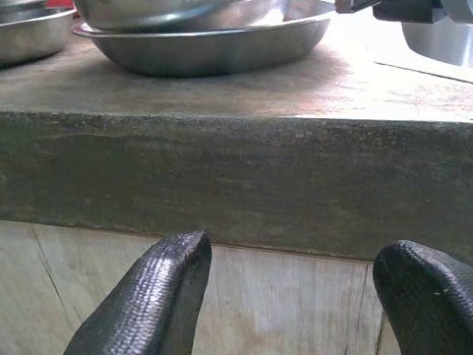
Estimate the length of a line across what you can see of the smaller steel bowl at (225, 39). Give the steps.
True size ≈ 14.1 cm
Edges: (105, 55), (327, 27)
Size in the image = √((327 − 105)² + (55 − 27)²) = 224 px
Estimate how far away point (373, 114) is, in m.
0.17
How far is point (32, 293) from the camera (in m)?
0.36
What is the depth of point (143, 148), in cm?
20.3
